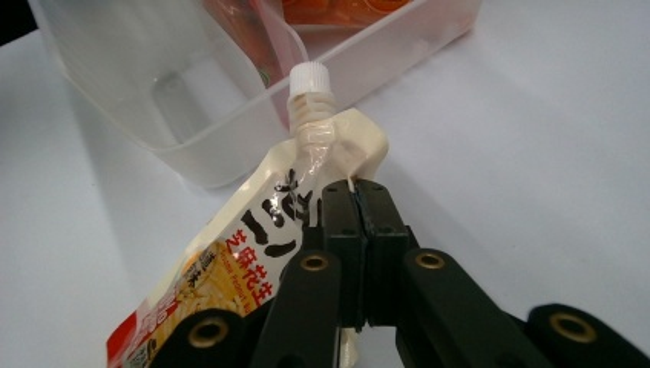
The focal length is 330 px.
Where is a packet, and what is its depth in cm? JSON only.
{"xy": [224, 278], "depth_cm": 10.5}
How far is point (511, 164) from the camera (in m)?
0.171
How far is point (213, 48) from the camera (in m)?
0.256
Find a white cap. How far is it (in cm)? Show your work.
Position in the image: (310, 74)
Edges: (290, 81), (328, 75)
Size in the image = √((328 − 290)² + (81 − 75)²) = 38 px
Physical size ≈ 1.4 cm
Distance from the camera = focal length × physical size ÷ size in the image = 330 × 1.4 ÷ 38 = 12.2 cm
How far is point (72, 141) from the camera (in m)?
0.234
